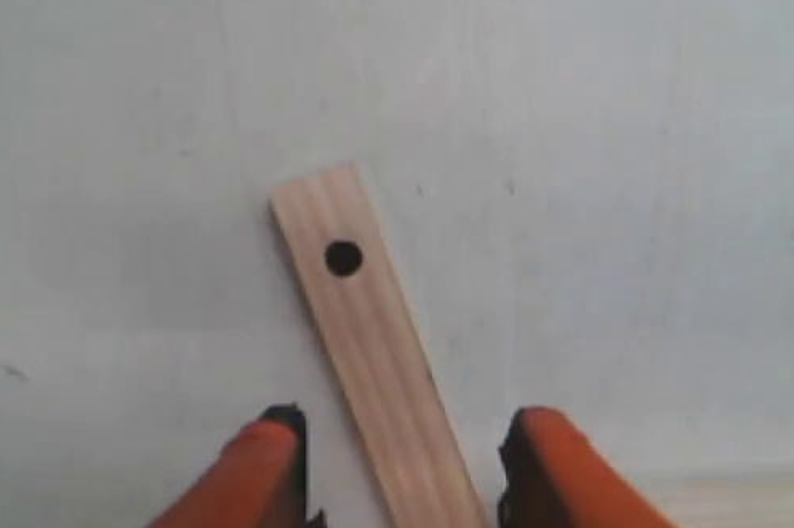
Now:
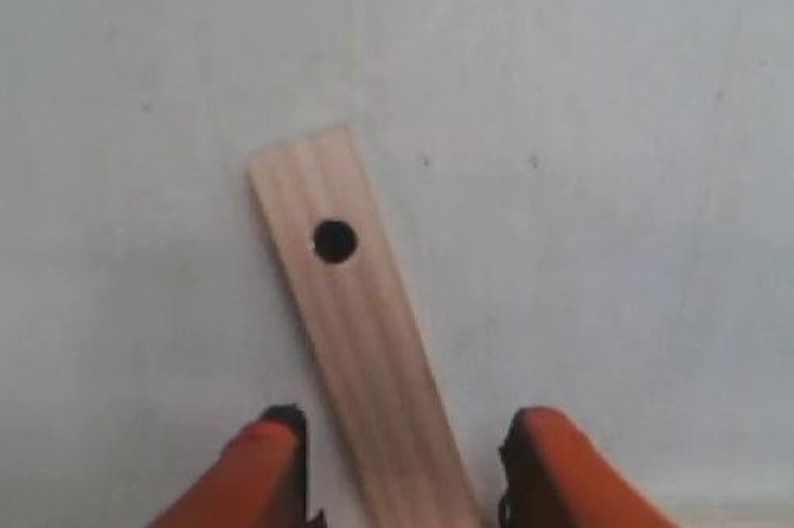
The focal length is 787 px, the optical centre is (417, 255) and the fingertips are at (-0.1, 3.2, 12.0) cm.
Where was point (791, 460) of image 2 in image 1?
[746, 435]
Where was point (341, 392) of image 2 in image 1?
[351, 387]
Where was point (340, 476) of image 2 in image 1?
[351, 459]
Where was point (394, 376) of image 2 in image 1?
[397, 372]
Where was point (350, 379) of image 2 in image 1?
[359, 376]
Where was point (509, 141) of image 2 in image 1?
[489, 171]
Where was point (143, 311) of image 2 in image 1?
[178, 323]
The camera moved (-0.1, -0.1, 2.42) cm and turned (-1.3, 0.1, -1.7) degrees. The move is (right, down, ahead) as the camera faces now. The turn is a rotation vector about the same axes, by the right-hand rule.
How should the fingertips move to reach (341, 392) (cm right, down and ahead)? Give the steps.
In image 1: (351, 387)
Lens distortion: small
Corrected for the turn = (351, 387) rotated by (1.3, -0.1, 1.7) degrees = (346, 367)
Shift in y = 367 - 392 = -25 px
Pixels from centre = 367 - 255 = 112 px
Depth = (focal length × move down - pixels from centre × move ahead) / shift = (787 × (-0.1) - 112 × 2.42) / (-25) = (-78.7 - 271.04) / (-25) = -349.74 / (-25) = 14.0 cm
Right of the camera = (x - centre x) × depth / focal length = (341 - 417) × 14.0 / 787 = -1.4 cm
Down from the camera = (y - centre y) × depth / focal length = (392 - 255) × 14.0 / 787 = 2.4 cm
Offset = (right, down, depth) - fingertips = (-1.4, 2.4, 14.0) - (-0.1, 3.2, 12.0) = (-1.3, -0.8, 2.0) cm
If I closed now, would that point be between the fingertips? no
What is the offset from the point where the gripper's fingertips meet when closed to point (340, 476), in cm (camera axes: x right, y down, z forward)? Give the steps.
In image 1: (351, 459)
Lens distortion: small
Corrected for the turn = (351, 459) rotated by (1.3, -0.1, 1.7) degrees = (344, 438)
Shift in y = 438 - 476 = -38 px
Pixels from centre = 438 - 255 = 183 px
Depth = (focal length × move down - pixels from centre × move ahead) / shift = (787 × (-0.1) - 183 × 2.42) / (-38) = (-78.7 - 442.86) / (-38) = -521.56 / (-38) = 13.7 cm
Right of the camera = (x - centre x) × depth / focal length = (340 - 417) × 13.7 / 787 = -1.3 cm
Down from the camera = (y - centre y) × depth / focal length = (476 - 255) × 13.7 / 787 = 3.8 cm
Offset = (right, down, depth) - fingertips = (-1.3, 3.8, 13.7) - (-0.1, 3.2, 12.0) = (-1.2, 0.6, 1.7) cm
If I closed now, would that point be between the fingertips? maybe
